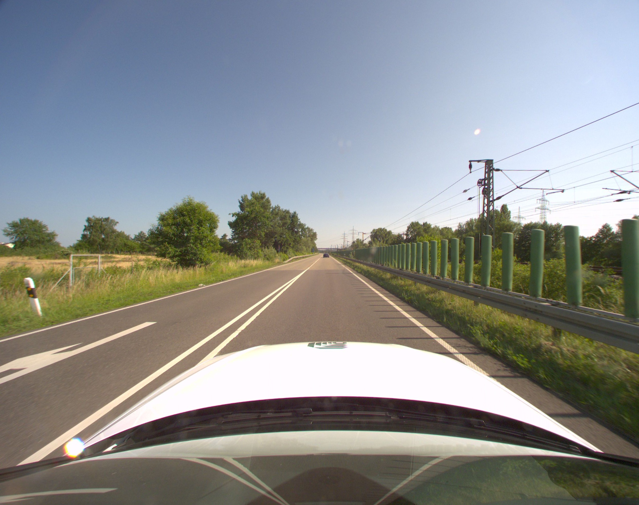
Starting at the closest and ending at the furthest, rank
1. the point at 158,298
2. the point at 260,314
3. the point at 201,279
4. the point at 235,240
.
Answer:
the point at 260,314, the point at 158,298, the point at 201,279, the point at 235,240

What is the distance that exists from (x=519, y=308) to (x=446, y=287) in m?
2.56

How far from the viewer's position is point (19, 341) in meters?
4.41

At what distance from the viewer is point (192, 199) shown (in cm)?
1696

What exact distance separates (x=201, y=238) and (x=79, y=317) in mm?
11901

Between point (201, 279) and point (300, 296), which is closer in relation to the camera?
point (300, 296)

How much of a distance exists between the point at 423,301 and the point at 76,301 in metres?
10.8

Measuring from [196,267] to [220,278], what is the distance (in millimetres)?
2401

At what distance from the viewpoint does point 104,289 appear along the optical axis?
945 centimetres

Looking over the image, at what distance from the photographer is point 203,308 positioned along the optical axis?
22.2 feet

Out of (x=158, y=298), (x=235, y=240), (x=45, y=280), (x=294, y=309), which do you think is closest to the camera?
(x=294, y=309)

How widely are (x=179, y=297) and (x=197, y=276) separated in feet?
23.3

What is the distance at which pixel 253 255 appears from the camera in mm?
31031

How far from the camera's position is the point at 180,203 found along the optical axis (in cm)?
1730

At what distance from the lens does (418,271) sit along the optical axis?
9.61m

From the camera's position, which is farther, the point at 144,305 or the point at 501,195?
the point at 501,195

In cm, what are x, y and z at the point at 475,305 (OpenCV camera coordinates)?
(359, 128, 566)

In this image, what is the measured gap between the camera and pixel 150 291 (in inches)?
390

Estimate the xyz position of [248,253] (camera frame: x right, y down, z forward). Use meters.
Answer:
(-9.74, 0.36, 30.71)

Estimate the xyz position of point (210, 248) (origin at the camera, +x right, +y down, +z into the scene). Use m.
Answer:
(-9.21, -0.23, 19.46)

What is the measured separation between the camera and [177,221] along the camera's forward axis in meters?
16.3

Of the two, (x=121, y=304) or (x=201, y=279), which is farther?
(x=201, y=279)

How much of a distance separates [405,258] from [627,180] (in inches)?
815
